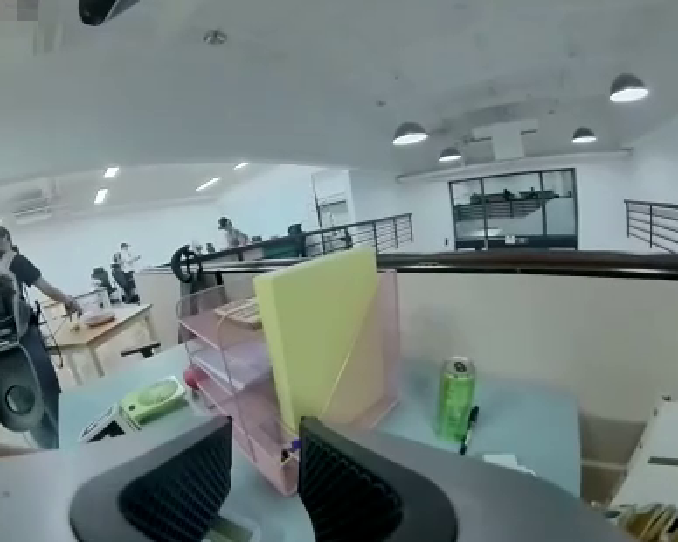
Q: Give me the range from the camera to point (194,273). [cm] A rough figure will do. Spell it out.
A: One hundred four centimetres
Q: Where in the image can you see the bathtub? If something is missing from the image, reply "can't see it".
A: can't see it
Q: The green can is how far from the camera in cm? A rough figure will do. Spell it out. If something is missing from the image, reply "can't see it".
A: Forty centimetres
